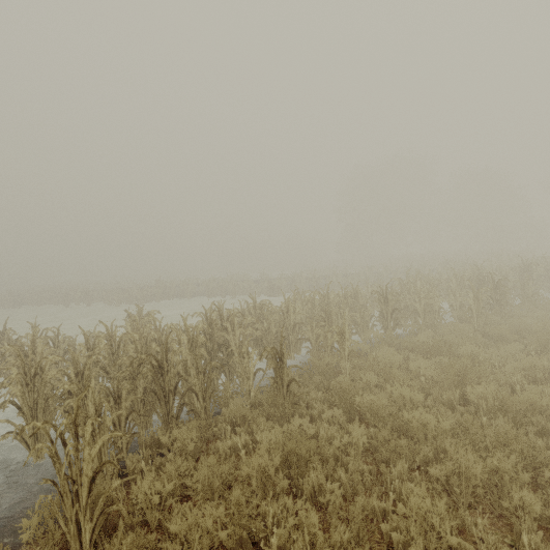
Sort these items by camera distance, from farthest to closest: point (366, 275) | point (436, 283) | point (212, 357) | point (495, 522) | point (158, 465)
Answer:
point (366, 275) > point (436, 283) > point (212, 357) > point (158, 465) > point (495, 522)

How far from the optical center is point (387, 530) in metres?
3.77

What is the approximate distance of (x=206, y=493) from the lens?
4.68 m

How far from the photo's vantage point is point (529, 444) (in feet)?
14.9

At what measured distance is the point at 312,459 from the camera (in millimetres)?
4475

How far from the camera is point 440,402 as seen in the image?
242 inches

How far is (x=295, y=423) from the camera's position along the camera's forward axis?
17.6 ft

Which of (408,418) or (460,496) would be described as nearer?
(460,496)

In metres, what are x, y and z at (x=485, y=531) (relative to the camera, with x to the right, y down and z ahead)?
(2.10, 2.57, 3.54)

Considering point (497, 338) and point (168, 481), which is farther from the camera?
point (497, 338)

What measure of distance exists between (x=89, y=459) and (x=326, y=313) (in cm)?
728

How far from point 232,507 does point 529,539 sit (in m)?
2.96

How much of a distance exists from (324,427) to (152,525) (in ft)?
9.27

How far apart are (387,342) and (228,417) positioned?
5579 millimetres

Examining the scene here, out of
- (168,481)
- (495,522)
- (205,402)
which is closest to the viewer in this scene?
(495,522)

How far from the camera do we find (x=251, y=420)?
6.14 m

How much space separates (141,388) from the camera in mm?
6225

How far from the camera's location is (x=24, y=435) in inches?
226

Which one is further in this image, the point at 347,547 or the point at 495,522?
the point at 495,522

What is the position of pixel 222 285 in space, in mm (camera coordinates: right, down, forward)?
(-4331, 798, 26832)

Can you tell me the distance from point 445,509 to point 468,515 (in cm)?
35
